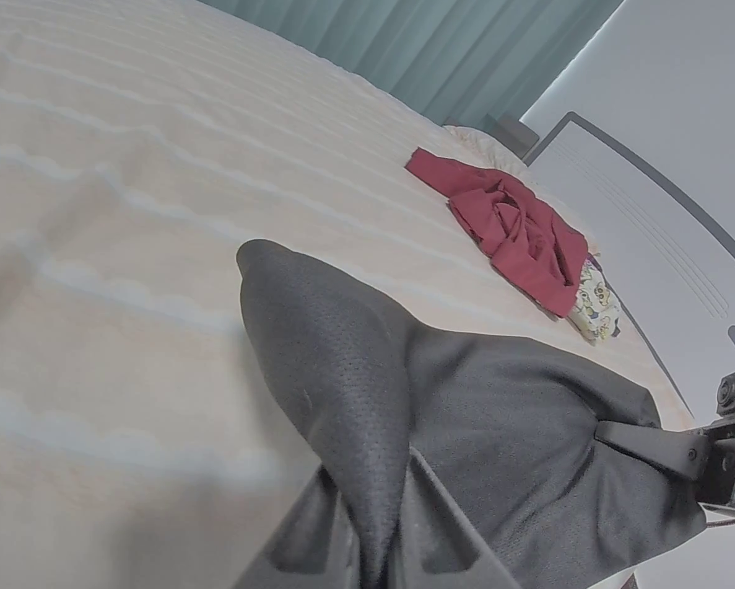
The distance from the camera to point x=213, y=457 is 0.120 m.
The straight-line distance between point x=159, y=304 and point x=213, y=457 is 0.081 m.
Point x=173, y=530 is at a depth of 0.093 m.
The distance from point x=173, y=530 to point x=432, y=165 is 0.557 m.
The estimated depth of point x=539, y=183 from the camera is 1.336 m.
